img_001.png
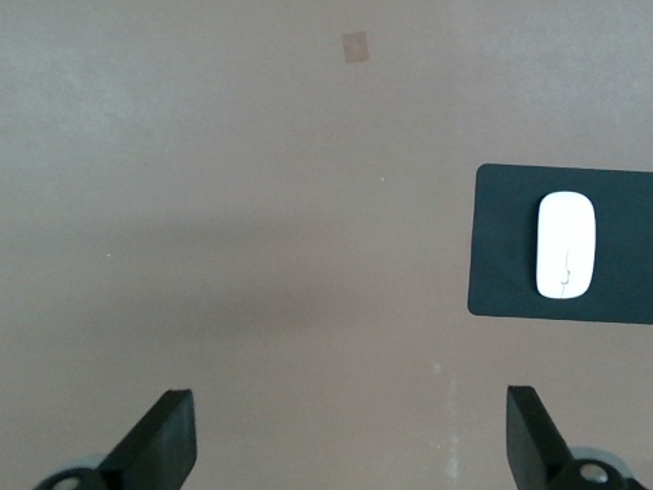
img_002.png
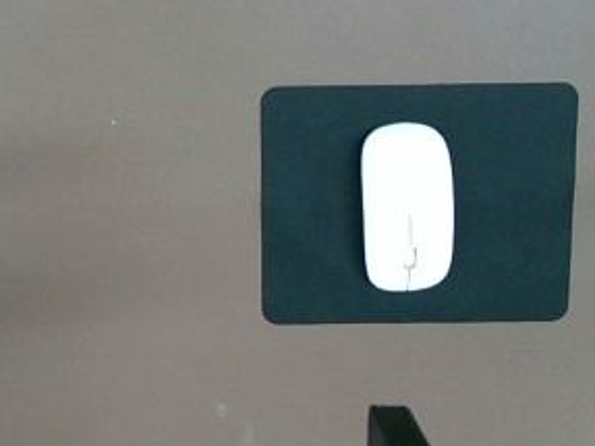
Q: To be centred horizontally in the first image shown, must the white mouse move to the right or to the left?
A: left
